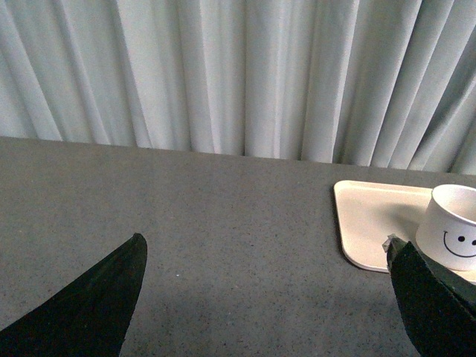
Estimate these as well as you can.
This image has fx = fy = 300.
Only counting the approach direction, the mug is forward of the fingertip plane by 211 millimeters.
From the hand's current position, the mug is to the right.
